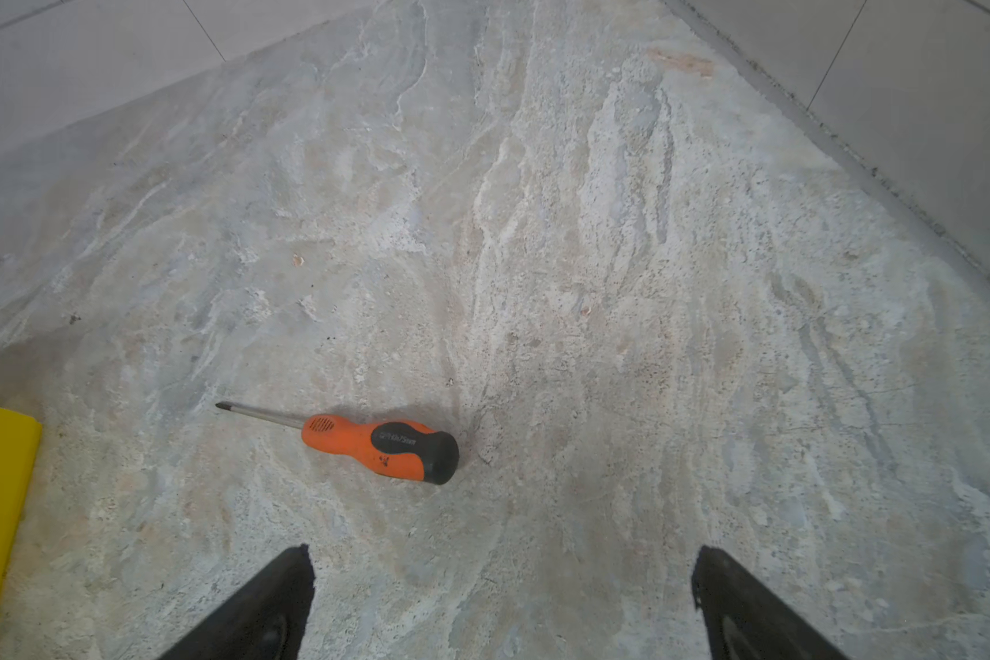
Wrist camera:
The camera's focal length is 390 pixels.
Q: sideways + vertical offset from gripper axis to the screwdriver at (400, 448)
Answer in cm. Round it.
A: left 4 cm; down 3 cm
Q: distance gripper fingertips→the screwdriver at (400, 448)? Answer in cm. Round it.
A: 9 cm
